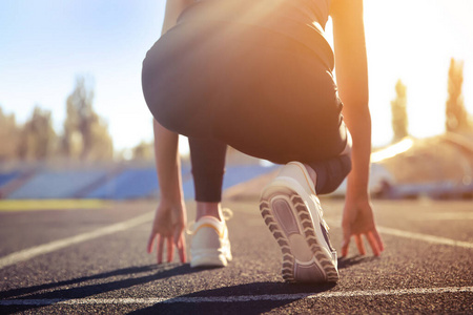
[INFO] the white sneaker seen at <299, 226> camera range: 126 centimeters
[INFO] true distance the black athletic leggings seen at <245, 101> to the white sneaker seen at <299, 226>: 26 centimeters
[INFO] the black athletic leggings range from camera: 123 centimeters
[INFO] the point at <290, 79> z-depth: 122 centimeters
